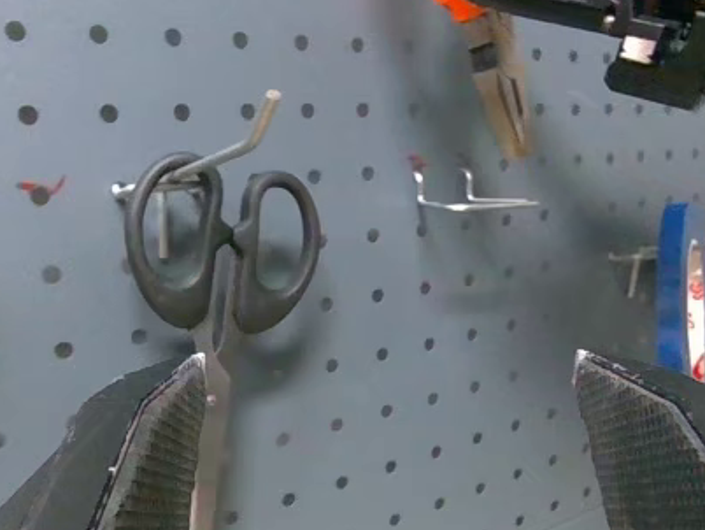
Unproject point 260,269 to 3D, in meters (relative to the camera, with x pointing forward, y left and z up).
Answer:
(0.262, 0.035, -0.002)

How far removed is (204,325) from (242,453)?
6.1 centimetres

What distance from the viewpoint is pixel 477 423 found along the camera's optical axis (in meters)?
0.330

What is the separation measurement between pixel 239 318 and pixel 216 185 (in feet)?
0.154

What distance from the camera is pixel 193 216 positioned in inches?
9.52

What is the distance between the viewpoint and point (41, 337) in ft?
0.724

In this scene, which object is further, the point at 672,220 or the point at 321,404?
the point at 672,220

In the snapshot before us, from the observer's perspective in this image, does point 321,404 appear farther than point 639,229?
No

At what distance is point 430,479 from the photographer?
31.7cm

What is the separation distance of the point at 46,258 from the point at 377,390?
0.146 m

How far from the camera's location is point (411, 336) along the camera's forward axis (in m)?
0.304

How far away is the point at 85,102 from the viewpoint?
225mm

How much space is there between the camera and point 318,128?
10.72 inches

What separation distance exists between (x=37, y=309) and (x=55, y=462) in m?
0.164

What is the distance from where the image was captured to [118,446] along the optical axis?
0.241 feet

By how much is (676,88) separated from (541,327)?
0.505 ft

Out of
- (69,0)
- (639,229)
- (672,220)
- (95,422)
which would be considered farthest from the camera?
(639,229)

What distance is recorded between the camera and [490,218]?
32.3 centimetres

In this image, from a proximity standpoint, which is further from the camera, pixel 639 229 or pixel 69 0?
pixel 639 229

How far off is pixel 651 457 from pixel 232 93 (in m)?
0.205

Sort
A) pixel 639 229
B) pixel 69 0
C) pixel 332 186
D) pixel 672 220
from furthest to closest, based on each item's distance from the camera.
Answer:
pixel 639 229, pixel 672 220, pixel 332 186, pixel 69 0

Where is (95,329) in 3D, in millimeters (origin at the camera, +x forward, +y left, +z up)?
(229, 87, -22)

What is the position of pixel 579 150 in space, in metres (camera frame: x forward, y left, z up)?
(0.350, -0.112, 0.056)
